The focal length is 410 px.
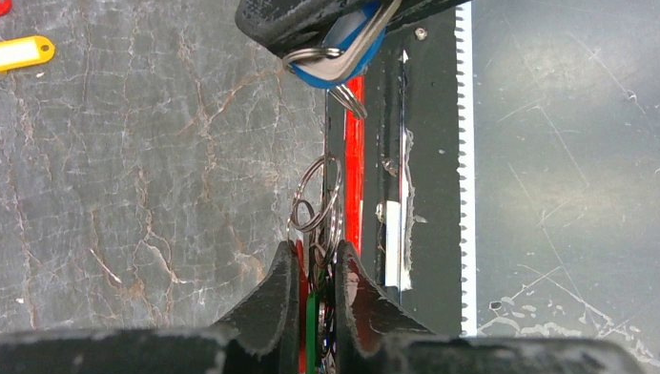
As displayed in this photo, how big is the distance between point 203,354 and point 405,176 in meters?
0.327

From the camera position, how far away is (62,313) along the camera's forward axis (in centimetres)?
28.6

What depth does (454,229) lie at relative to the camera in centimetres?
34.9

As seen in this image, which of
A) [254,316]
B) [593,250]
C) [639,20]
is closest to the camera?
[254,316]

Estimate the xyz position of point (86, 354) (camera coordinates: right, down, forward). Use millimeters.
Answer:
(-19, 13, 32)

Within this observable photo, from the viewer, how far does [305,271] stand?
0.114m

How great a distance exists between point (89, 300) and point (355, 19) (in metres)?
0.301

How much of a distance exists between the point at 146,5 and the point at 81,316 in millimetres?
248

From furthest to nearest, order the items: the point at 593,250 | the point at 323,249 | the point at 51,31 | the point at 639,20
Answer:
the point at 639,20
the point at 593,250
the point at 51,31
the point at 323,249

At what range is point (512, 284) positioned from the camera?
0.350 m

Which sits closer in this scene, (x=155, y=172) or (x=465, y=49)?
(x=155, y=172)

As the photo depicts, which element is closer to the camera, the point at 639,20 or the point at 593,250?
the point at 593,250

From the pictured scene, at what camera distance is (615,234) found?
1.237 feet

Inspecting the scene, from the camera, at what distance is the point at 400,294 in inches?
12.96

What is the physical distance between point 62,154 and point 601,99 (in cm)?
47.8

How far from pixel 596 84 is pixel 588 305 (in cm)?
21.2

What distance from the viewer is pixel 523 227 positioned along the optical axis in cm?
36.1

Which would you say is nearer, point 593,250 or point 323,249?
point 323,249

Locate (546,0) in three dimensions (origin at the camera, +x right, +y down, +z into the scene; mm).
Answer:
(213, -184, 411)

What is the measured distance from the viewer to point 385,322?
78 mm

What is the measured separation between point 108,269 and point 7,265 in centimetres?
6.8

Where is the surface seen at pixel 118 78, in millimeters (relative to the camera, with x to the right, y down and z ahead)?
(-167, -85, 324)

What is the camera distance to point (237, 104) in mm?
338
